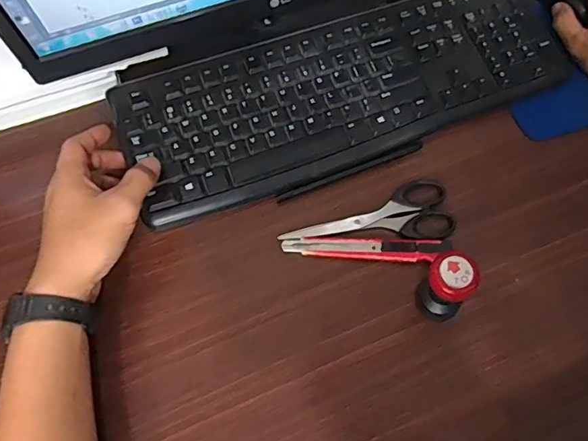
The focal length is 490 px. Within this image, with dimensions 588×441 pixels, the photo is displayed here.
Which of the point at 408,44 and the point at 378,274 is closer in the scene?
the point at 378,274

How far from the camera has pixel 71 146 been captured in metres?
0.424

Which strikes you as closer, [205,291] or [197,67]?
[205,291]

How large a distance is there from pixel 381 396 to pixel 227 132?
0.265 metres

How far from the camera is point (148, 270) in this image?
43.8 cm

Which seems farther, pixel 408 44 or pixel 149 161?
pixel 408 44

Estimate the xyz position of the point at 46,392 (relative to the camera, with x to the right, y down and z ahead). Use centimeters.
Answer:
(-15.5, 10.8, 32.9)

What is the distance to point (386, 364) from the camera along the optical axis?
38.5 cm

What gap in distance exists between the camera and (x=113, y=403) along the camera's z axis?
15.27 inches

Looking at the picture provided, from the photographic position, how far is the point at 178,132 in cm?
45.9

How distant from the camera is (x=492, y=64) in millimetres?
477

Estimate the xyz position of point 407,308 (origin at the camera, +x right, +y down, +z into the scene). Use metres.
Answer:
(0.094, 0.073, 0.400)

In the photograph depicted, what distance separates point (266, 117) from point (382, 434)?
0.289 m

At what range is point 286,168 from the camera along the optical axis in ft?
1.483

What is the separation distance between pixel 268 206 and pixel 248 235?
0.033 meters

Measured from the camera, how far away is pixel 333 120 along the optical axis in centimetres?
45.7

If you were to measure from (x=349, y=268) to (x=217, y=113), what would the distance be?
192mm

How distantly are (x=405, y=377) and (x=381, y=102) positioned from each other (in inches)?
9.82

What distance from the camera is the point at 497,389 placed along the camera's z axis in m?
0.369

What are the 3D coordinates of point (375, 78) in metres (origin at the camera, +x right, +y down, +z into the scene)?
(0.080, -0.139, 0.469)

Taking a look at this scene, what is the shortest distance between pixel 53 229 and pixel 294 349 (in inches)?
7.88
